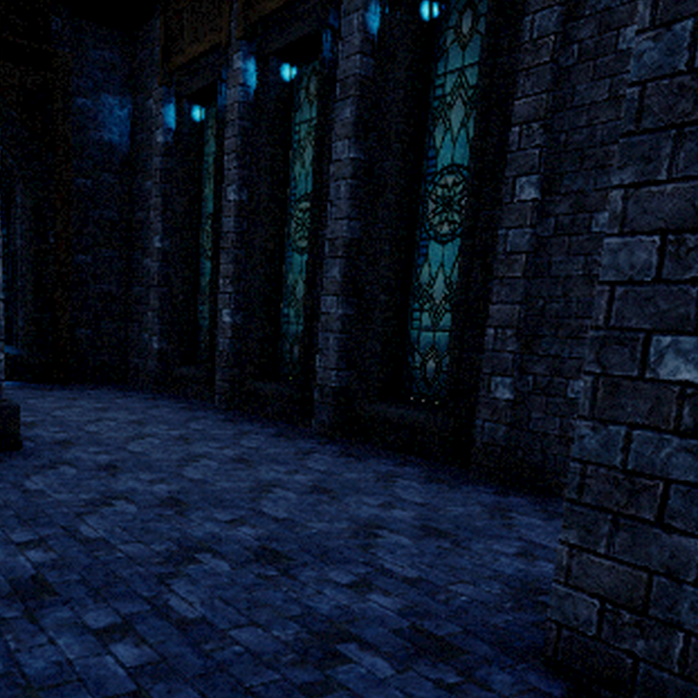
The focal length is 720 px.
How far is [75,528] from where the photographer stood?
4.72 meters

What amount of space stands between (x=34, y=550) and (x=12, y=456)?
3182mm

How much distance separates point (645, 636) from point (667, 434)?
0.82 m

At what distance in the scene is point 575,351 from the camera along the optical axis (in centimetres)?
708

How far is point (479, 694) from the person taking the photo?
285 centimetres

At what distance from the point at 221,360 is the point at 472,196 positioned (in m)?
5.66

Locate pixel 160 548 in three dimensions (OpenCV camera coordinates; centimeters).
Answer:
(-123, 130, 444)

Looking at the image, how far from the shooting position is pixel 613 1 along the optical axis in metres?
7.14

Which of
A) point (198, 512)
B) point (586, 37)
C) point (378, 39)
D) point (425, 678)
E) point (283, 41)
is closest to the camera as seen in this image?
point (425, 678)

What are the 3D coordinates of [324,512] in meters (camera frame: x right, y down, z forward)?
(-0.21, 1.36, 5.74)

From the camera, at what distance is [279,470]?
739 centimetres

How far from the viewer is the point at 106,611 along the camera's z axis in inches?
132

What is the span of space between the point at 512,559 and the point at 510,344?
3.14 m

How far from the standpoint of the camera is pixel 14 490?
222 inches

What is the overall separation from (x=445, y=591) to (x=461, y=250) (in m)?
5.03

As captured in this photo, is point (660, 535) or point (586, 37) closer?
point (660, 535)

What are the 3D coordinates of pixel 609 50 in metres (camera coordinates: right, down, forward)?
(2.24, -2.50, 7.13)

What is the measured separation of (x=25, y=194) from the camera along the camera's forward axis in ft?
47.4

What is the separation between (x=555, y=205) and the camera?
7419 millimetres

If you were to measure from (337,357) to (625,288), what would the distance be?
6.97 meters

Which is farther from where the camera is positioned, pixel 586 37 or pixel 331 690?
pixel 586 37

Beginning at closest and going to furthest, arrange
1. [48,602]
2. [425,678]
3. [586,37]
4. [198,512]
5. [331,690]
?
[331,690] → [425,678] → [48,602] → [198,512] → [586,37]

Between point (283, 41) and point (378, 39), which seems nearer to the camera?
point (378, 39)
